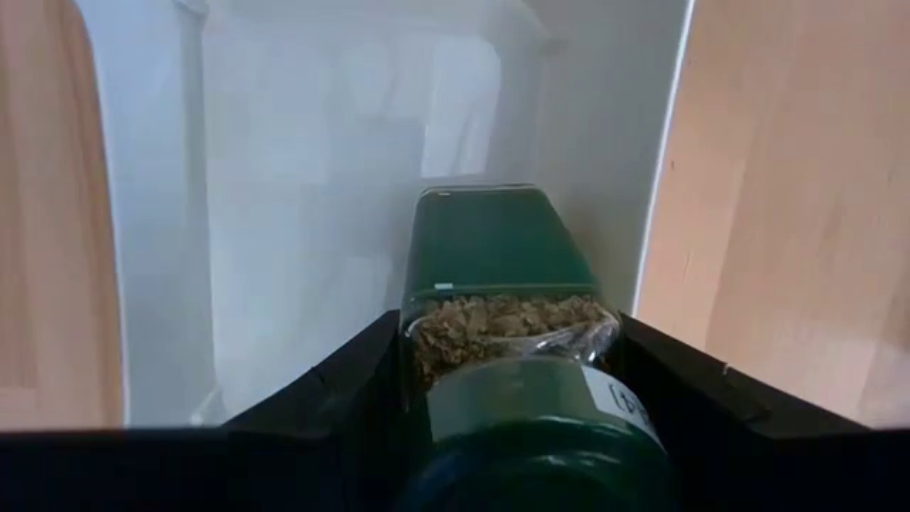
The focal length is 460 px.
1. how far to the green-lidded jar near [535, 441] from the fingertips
Estimated at 1.9 inches.
